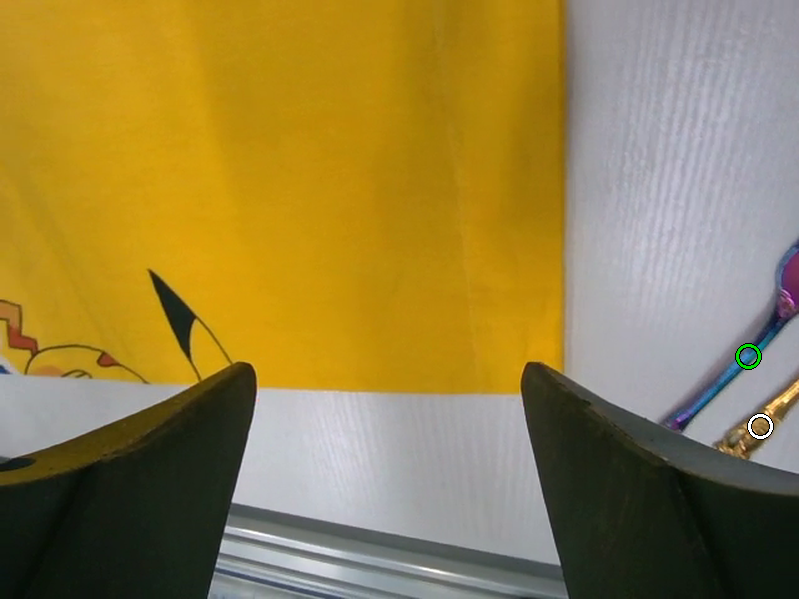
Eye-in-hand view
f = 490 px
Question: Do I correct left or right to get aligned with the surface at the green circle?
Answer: Right.

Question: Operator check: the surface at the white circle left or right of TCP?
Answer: Right.

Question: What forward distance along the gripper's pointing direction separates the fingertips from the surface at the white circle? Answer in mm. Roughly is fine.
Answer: Approx. 18 mm.

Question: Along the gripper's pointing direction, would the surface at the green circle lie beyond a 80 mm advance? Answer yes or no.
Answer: No.

